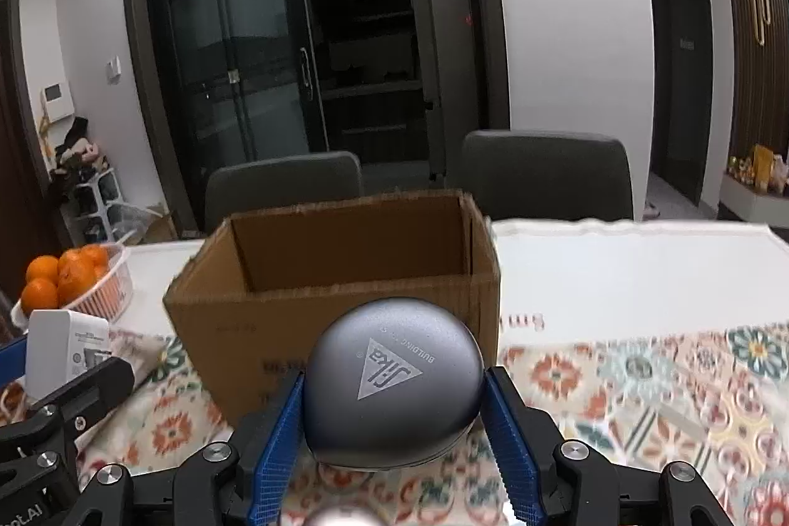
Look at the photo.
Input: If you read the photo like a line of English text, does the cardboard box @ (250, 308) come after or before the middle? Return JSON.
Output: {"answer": "before"}
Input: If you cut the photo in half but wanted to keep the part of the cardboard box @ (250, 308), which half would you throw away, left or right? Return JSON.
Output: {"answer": "right"}
